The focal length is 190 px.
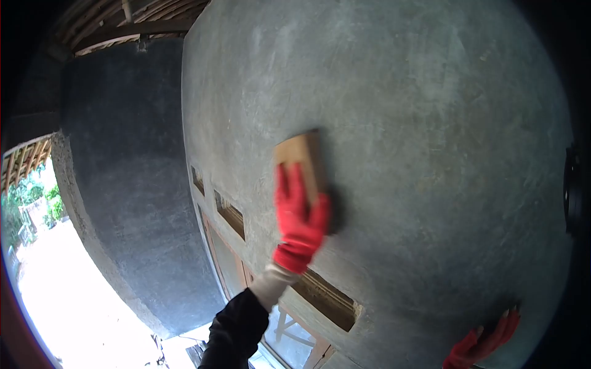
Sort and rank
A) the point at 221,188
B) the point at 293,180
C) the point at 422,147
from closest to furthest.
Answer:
the point at 422,147 < the point at 293,180 < the point at 221,188

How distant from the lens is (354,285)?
329 millimetres

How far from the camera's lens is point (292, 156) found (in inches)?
12.36

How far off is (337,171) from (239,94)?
37.1cm

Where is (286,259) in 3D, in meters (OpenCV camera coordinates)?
(-0.006, 0.114, 0.296)

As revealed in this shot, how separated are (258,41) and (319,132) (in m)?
0.308

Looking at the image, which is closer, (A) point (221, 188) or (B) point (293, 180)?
(B) point (293, 180)

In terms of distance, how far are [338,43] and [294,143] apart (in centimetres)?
18.6

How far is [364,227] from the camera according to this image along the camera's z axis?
28.7cm

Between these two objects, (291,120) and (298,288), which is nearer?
(291,120)

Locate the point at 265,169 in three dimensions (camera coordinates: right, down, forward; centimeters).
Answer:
(-6.4, -5.2, 46.9)

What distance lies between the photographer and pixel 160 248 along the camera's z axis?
4.296ft

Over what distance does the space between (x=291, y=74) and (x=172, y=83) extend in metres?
1.216

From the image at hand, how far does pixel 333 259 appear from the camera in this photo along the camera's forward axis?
1.176 feet

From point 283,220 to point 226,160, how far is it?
16.47 inches

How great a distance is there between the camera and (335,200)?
0.320 metres

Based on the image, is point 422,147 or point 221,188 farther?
point 221,188

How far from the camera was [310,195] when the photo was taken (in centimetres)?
30.2

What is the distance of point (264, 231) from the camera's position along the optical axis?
0.556 m

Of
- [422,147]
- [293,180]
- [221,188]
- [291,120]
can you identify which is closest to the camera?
[422,147]

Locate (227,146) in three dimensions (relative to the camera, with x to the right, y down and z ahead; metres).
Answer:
(-0.217, -0.152, 0.614)

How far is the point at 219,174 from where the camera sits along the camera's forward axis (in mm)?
747

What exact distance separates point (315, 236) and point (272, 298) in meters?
0.140
